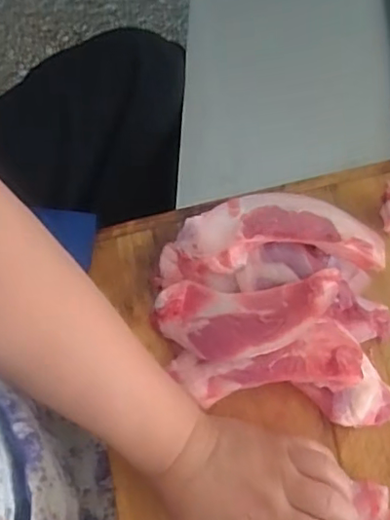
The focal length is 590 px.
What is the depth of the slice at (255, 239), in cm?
47.6
